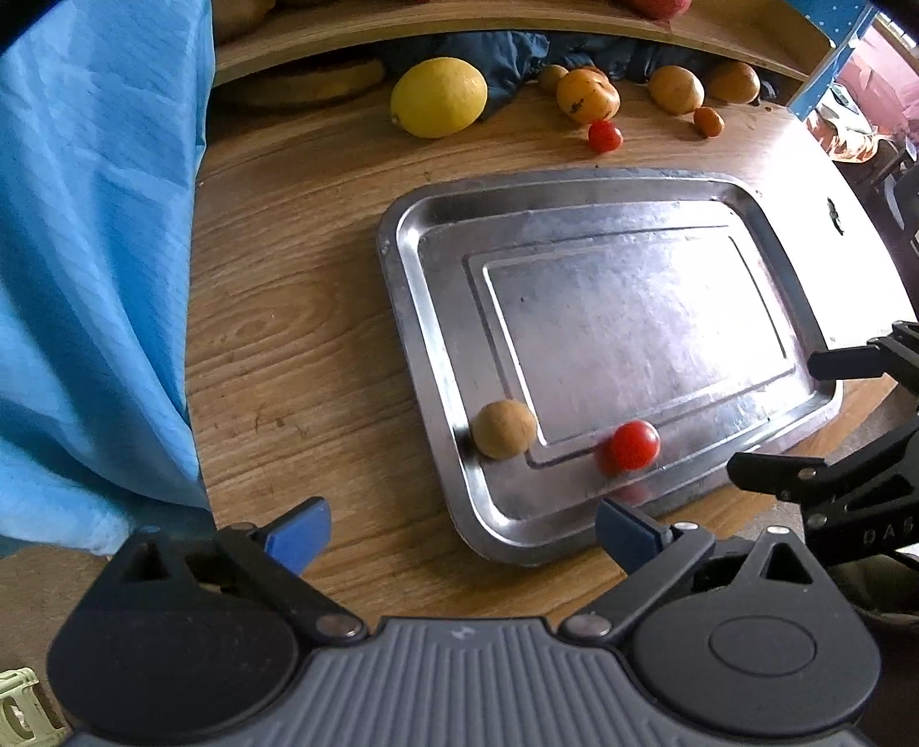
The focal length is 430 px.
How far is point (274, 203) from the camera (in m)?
0.218
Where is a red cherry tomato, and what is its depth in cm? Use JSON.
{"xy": [633, 444], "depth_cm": 17.8}
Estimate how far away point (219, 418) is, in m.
0.177
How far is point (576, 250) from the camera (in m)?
0.223
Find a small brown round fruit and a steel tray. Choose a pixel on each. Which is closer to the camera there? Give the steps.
Small brown round fruit: at (504, 430), depth: about 16.7 cm
Steel tray: at (632, 195), depth: about 23.7 cm
Depths: 16.7 < 23.7
Answer: small brown round fruit
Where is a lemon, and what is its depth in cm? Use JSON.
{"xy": [439, 97], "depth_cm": 20.5}
